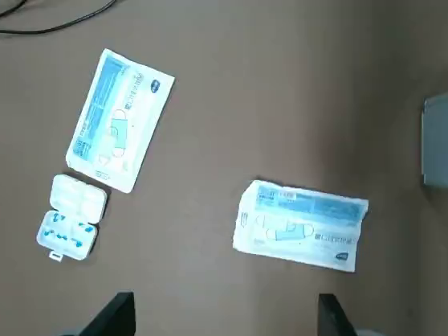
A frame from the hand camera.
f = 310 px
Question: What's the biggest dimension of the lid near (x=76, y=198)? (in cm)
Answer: I make the lid near (x=76, y=198) about 11.4 cm.

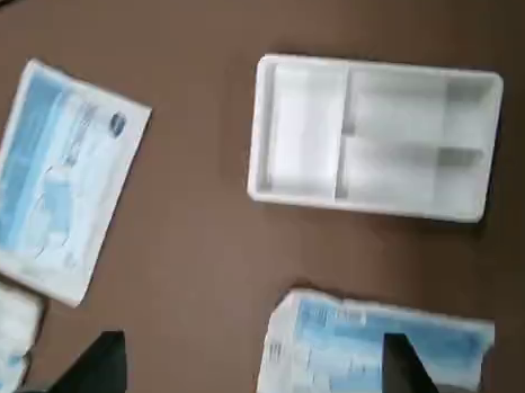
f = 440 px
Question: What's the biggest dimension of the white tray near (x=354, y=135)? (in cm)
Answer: I make the white tray near (x=354, y=135) about 23.6 cm.

